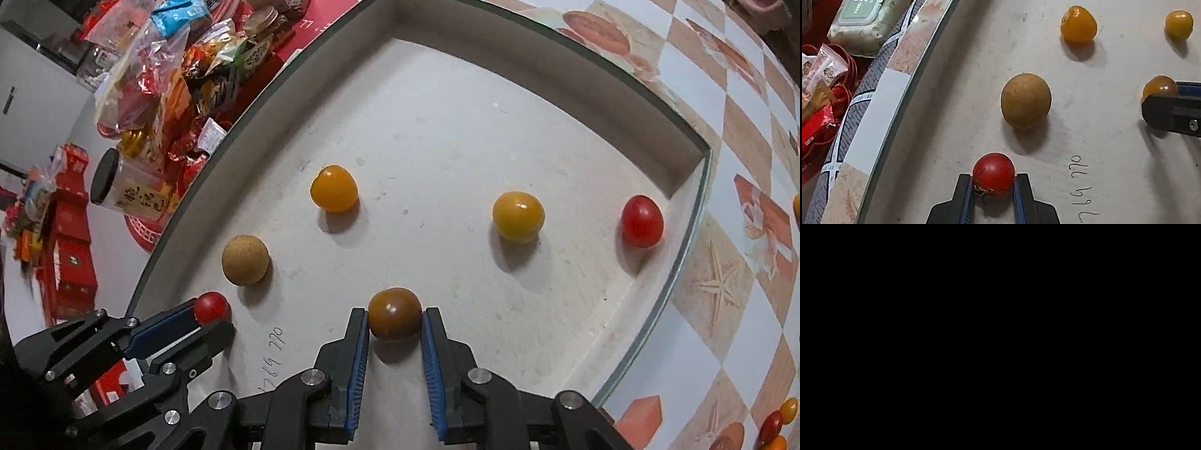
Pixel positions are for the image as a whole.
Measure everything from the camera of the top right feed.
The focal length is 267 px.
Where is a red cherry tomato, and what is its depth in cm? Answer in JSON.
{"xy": [994, 169], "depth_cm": 11.4}
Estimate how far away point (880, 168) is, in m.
0.103
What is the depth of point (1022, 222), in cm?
9.0
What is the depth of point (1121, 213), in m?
0.125
